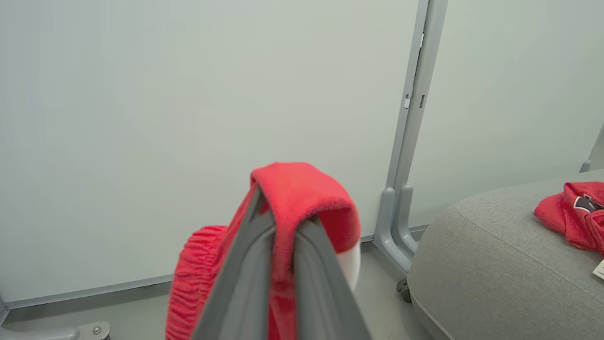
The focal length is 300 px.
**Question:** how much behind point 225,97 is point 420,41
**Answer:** about 5.7 inches

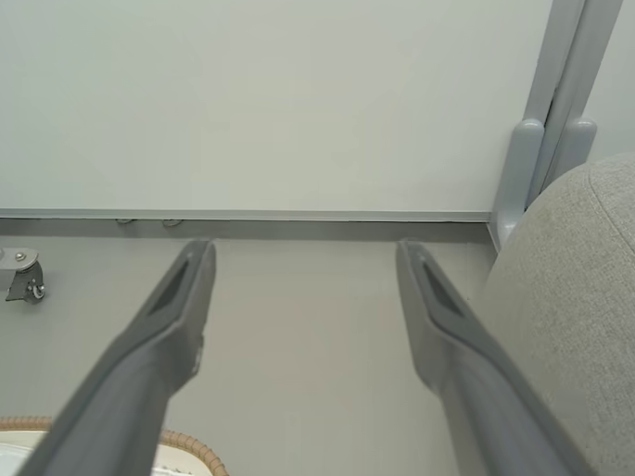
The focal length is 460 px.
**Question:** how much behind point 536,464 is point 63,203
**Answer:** about 26.7 inches

